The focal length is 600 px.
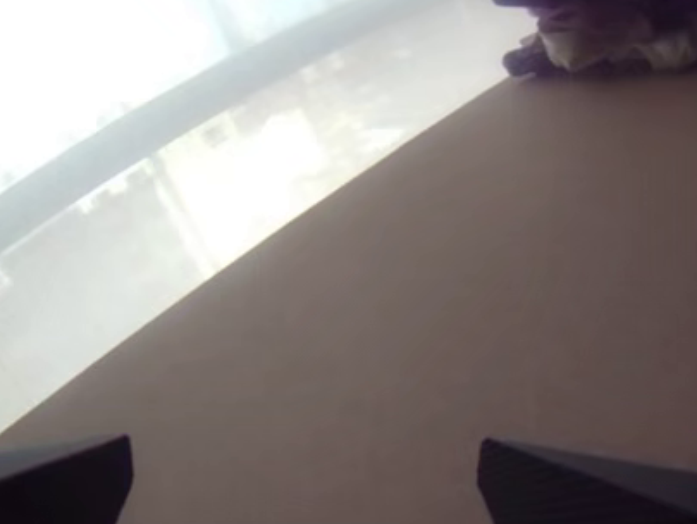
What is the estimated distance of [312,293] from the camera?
0.44m

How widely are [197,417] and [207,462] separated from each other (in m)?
0.05

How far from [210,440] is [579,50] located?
0.57 metres

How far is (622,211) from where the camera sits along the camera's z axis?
35.5cm

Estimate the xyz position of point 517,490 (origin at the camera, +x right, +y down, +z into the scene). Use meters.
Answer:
(0.029, 0.038, 0.092)

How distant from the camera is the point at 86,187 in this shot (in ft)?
2.06

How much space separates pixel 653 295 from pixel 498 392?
96 millimetres

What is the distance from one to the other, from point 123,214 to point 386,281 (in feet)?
1.26

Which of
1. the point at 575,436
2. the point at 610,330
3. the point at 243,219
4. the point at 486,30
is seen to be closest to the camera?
the point at 575,436

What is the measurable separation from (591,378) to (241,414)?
0.644 ft

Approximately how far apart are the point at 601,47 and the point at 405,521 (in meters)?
0.58

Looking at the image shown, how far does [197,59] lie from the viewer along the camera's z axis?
69.0cm

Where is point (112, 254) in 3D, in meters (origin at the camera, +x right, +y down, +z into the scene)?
(-0.272, -0.011, 0.651)

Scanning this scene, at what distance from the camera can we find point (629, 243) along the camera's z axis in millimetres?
323

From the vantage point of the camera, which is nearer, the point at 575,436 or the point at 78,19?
the point at 575,436

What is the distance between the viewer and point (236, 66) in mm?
721

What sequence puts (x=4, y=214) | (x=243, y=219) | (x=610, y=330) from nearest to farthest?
1. (x=610, y=330)
2. (x=4, y=214)
3. (x=243, y=219)

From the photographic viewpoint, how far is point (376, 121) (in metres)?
0.85

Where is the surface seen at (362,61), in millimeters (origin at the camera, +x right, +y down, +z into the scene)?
(23, -291, 828)

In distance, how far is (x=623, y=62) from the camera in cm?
60.2

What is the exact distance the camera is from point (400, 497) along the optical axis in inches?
9.13

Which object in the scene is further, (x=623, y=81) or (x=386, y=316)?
(x=623, y=81)

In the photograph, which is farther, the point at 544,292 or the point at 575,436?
the point at 544,292
